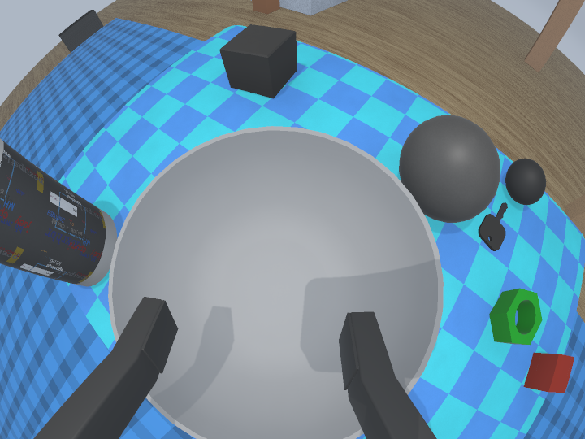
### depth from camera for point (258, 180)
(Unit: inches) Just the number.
6.1

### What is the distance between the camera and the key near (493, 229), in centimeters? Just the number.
15.7

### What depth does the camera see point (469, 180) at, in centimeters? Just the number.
11.0

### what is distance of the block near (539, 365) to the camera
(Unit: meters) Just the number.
0.109

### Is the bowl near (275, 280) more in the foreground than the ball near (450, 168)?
no

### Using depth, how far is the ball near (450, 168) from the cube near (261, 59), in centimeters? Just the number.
15.4

